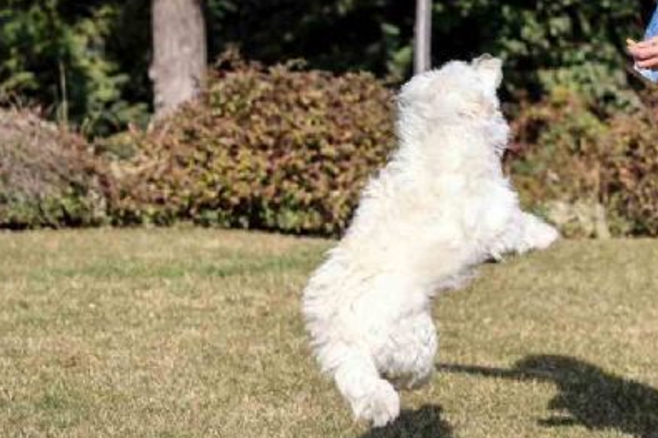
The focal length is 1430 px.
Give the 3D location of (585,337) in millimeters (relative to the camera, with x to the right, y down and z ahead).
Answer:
(1415, 652, 7880)

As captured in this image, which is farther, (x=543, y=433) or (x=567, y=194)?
(x=567, y=194)

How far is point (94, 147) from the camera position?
40.1ft

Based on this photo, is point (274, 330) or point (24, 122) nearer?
point (274, 330)

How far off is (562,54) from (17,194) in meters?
7.14

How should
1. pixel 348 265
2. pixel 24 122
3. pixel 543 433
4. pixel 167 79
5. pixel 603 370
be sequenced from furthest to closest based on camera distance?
1. pixel 167 79
2. pixel 24 122
3. pixel 603 370
4. pixel 543 433
5. pixel 348 265

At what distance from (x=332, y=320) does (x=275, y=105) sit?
302 inches

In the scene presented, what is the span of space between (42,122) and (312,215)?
2.33 metres

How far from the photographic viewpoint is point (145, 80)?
1867cm

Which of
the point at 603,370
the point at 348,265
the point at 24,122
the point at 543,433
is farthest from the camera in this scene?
the point at 24,122

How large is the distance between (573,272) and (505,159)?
4.27m

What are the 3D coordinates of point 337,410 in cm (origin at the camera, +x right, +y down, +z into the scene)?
(4, 82, 624)

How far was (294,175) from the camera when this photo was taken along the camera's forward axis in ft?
38.3

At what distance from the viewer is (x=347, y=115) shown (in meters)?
11.7

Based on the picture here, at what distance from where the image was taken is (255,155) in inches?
458

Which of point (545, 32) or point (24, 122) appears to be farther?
point (545, 32)

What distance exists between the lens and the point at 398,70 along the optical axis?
16684 millimetres

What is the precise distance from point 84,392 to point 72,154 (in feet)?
18.0

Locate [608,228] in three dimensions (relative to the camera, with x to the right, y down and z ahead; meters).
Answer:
(2.45, 0.09, 12.43)

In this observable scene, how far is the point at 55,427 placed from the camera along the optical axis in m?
5.94

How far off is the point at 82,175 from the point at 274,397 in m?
5.75

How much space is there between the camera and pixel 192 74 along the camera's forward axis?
1509 centimetres

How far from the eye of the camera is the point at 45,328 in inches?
305
